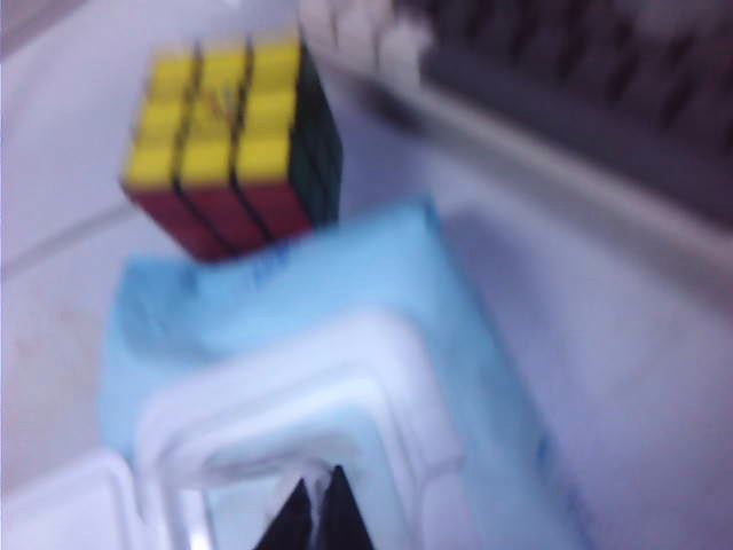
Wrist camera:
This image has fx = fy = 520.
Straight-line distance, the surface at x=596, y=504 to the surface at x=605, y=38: 15.0 cm.
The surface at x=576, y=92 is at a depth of 17.4 cm.
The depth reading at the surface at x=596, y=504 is 15.7 cm.
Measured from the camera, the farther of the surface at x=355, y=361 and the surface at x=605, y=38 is the surface at x=605, y=38.
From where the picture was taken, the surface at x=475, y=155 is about 20.7 cm away.
